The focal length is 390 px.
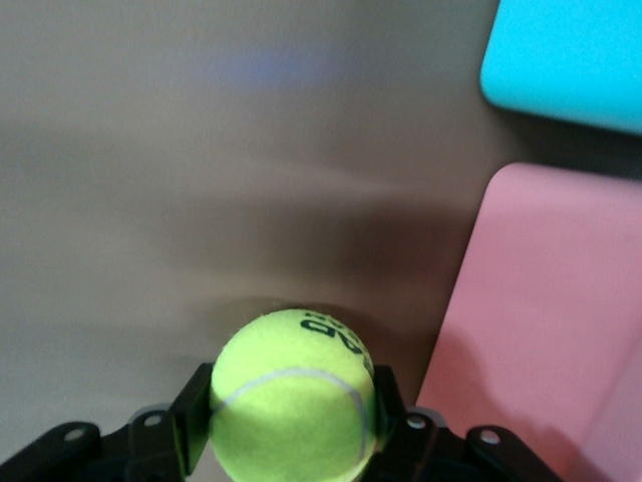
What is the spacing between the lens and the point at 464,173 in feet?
0.512

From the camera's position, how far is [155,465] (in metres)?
0.089

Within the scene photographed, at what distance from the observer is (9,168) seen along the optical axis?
128 mm

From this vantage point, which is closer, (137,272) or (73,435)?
(73,435)

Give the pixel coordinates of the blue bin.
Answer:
[566,61]

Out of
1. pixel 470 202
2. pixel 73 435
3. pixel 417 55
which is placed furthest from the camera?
pixel 470 202

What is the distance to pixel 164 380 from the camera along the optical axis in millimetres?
167

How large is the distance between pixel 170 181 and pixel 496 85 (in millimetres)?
119

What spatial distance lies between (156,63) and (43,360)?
4.88 inches

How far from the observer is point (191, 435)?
0.122 m

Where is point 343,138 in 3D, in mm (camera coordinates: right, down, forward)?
(7, -39, 144)

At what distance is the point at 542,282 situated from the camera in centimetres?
12.0

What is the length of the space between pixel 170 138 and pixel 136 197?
25 mm

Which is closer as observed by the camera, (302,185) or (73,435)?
(73,435)

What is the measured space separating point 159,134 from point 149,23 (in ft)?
0.111

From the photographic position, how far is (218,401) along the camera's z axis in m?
0.132

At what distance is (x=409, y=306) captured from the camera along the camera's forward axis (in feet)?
0.575

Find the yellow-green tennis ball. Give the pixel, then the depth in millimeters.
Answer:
[292, 396], 123 millimeters

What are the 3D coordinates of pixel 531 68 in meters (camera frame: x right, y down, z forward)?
(0.061, -0.051, 0.113)

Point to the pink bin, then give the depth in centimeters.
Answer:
[542,321], 11.7 centimeters
